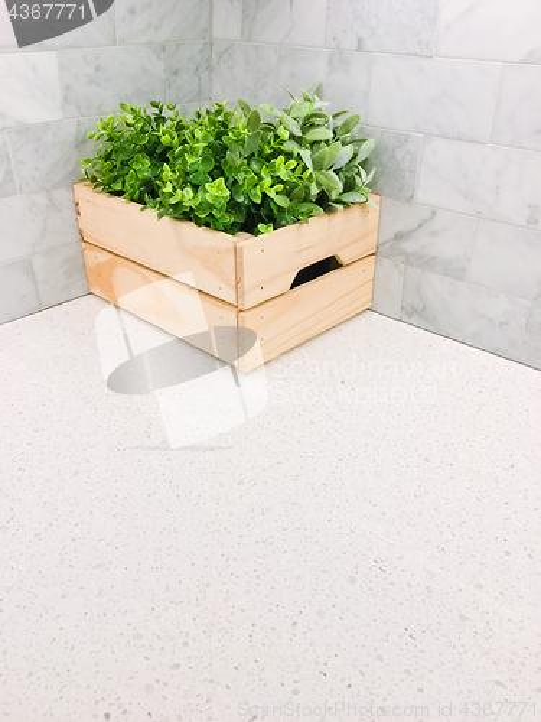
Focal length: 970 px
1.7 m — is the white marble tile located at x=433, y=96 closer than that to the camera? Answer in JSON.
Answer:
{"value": true}
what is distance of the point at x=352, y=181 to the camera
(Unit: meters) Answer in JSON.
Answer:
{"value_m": 1.068}
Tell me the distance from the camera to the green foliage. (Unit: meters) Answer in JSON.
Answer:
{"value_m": 0.972}
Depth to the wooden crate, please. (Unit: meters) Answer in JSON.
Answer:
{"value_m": 0.986}
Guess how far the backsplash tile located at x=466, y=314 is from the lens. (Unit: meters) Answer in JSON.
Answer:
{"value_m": 1.087}
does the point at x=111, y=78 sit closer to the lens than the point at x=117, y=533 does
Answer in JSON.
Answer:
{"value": false}
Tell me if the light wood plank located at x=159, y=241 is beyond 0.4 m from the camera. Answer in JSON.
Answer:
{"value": true}
